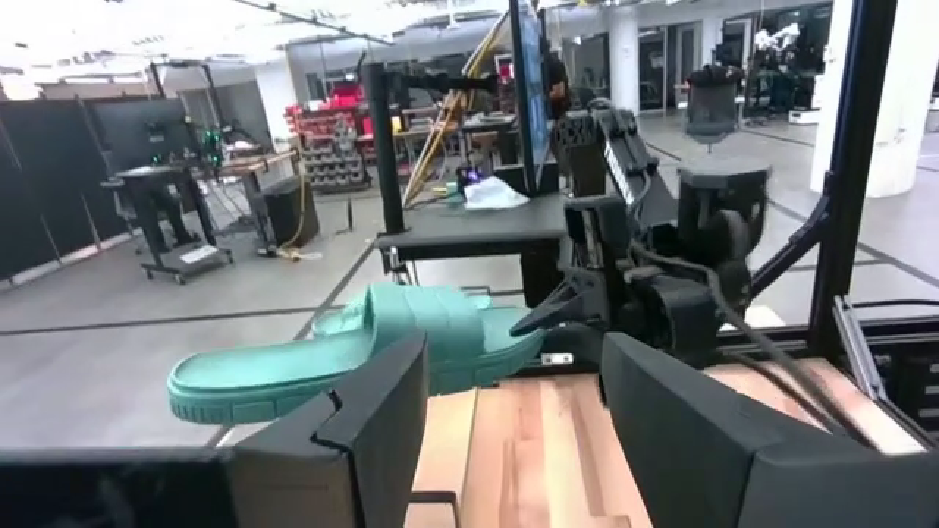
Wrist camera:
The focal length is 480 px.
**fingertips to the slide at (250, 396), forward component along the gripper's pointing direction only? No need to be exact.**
19 cm ahead.

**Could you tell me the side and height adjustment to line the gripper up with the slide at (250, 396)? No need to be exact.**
Move 17 cm left and 15 cm down.

